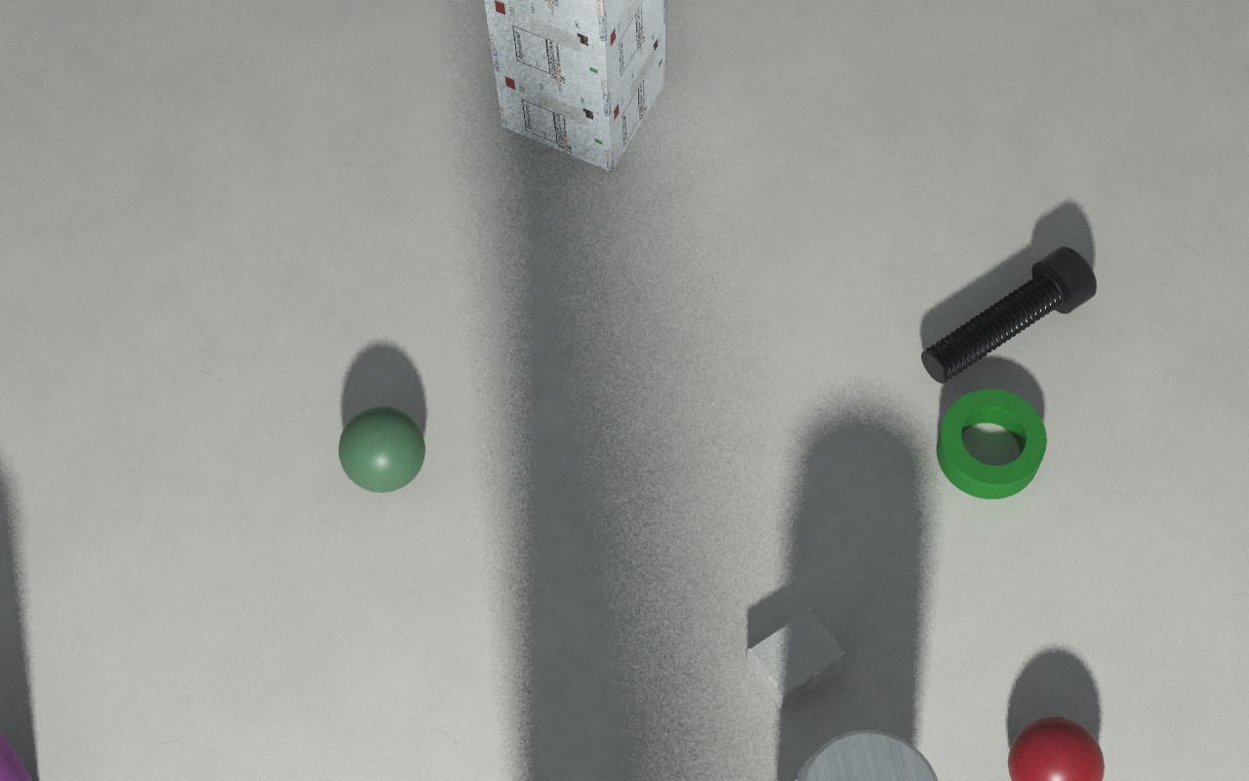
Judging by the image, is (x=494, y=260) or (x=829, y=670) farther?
(x=494, y=260)

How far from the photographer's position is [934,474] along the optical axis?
93.3cm

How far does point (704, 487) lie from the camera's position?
933mm

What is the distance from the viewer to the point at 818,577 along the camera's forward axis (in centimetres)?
91.0

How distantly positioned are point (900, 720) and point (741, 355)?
0.676 feet

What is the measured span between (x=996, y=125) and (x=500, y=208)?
27.6 cm

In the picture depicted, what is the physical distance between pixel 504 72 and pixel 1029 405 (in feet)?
1.05

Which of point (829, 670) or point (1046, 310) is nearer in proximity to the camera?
point (829, 670)

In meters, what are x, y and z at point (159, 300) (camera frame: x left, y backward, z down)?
(0.246, -0.987, -0.048)

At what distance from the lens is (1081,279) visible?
0.95 m

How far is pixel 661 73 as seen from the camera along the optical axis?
1.02m

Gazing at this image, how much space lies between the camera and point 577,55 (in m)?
0.93

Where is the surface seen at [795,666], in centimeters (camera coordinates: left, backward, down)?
(-8.0, -86.8, 12.9)

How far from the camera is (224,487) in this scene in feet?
3.08

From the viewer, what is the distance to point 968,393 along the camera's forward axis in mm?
931

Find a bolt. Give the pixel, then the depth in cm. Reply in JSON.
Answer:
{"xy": [1014, 312], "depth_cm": 94.4}

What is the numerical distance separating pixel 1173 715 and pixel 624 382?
1.027ft
